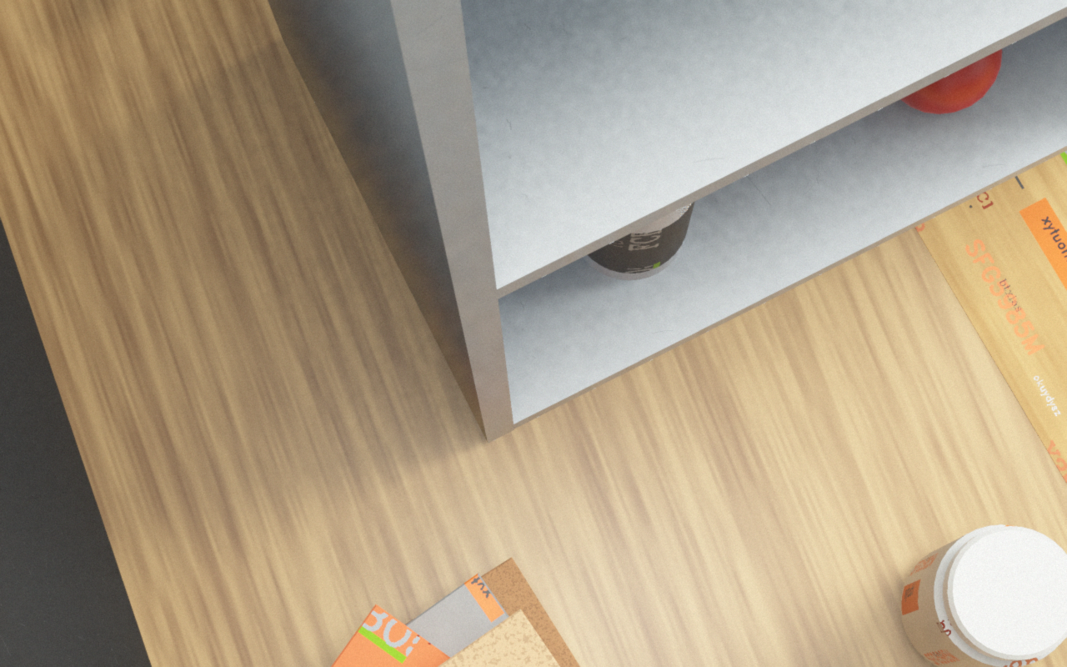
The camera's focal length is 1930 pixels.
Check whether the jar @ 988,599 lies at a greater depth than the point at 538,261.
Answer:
Yep.
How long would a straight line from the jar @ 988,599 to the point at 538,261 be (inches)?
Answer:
11.7 inches.
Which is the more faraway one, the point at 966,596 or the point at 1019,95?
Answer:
The point at 1019,95.
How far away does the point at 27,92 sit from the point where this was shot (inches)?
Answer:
40.3 inches.
